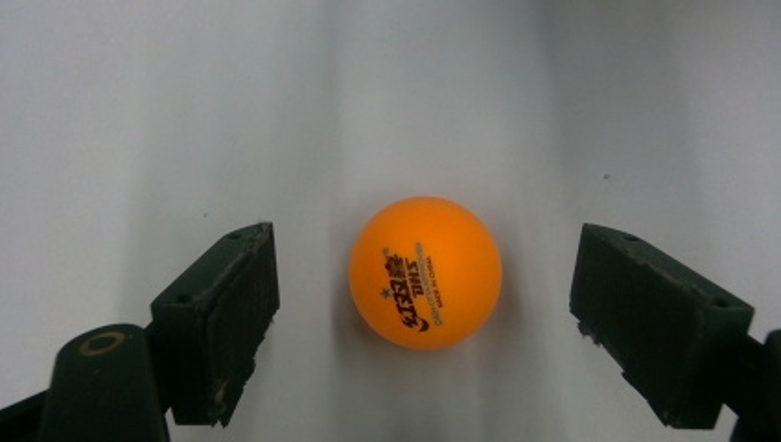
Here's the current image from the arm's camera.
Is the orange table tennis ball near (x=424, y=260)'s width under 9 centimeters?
Yes.

